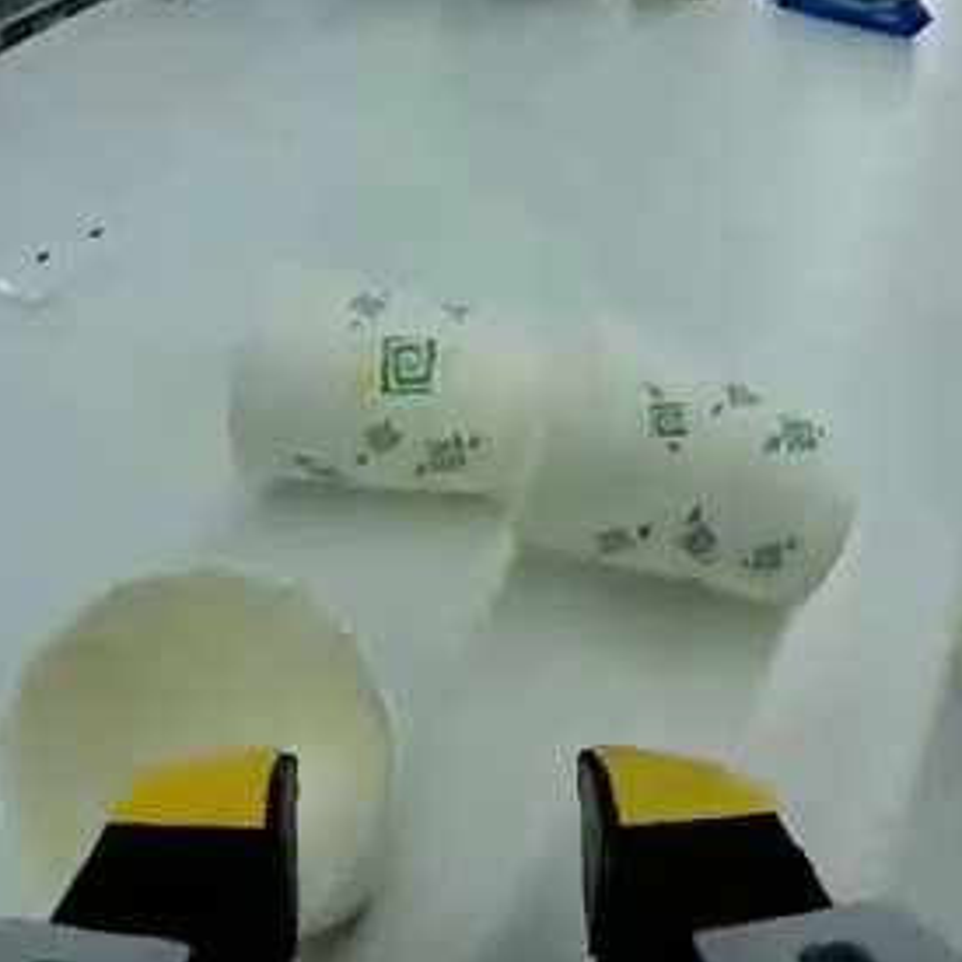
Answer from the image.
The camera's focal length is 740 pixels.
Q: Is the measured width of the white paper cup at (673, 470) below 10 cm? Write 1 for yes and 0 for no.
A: 1
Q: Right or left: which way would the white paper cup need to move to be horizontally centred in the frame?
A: left
